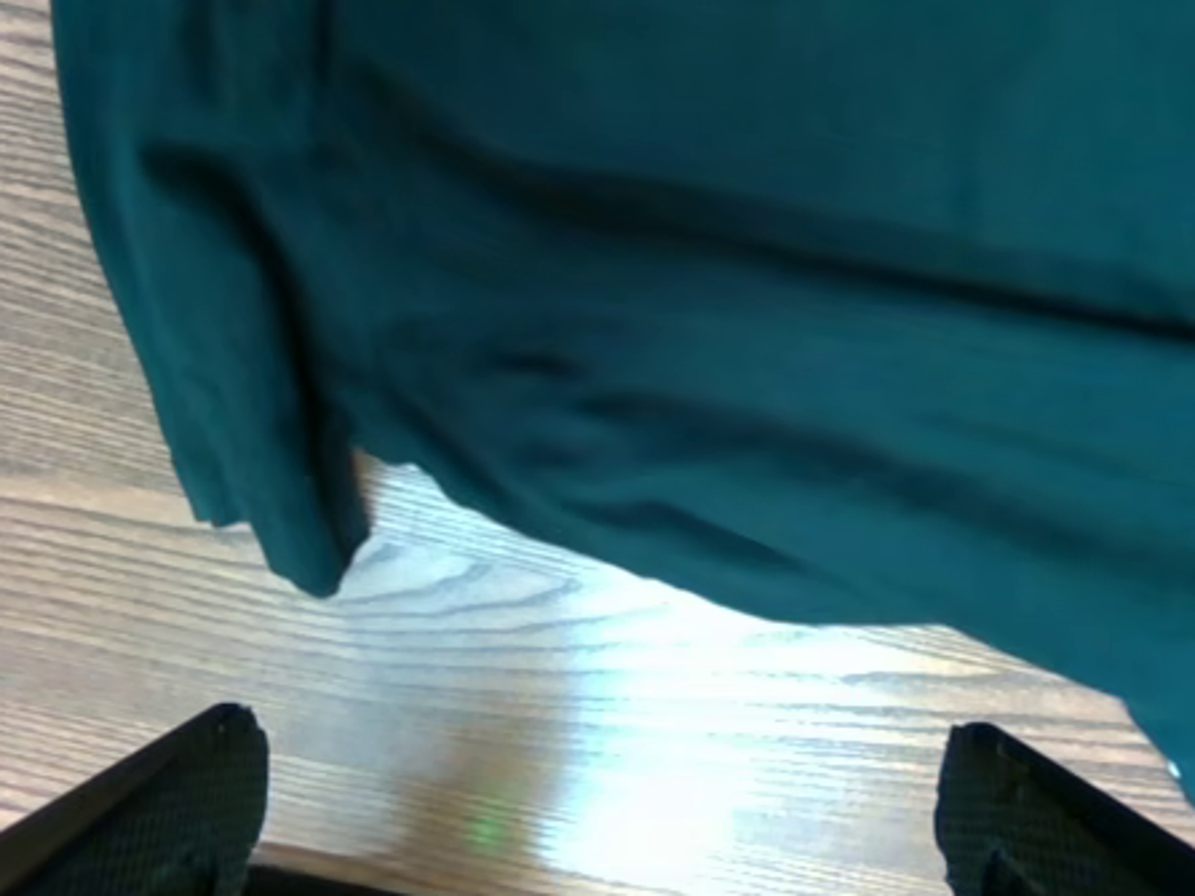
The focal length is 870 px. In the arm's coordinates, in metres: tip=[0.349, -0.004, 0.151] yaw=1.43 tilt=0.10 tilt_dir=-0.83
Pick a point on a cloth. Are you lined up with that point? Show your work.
Cloth: pixel (880, 284)
Going straight down, the gripper lands at: (642, 272)
Error right in the image ~ 0.063 m
Error up in the image ~ -0.001 m
Image right, in the arm's axes = (cos(yaw), sin(yaw)) = (cos(1.43), sin(1.43)) = (0.140, 0.990)
Image up, in the arm's axes = (-sin(yaw), cos(yaw)) = (-0.990, 0.140)
Move = error right * image right + error up * image up = 0.063 * (0.140, 0.990) + (-0.001) * (-0.990, 0.140) = (0.010, 0.062) m
Goal = tip + move = (0.349, -0.004) + (0.010, 0.062) = (0.359, 0.058) m
Distance to move = sqrt(0.010**2 + 0.062**2) = 0.063 m
Lined up (within 0.02 m)? 0.063 >= 0.02, so no
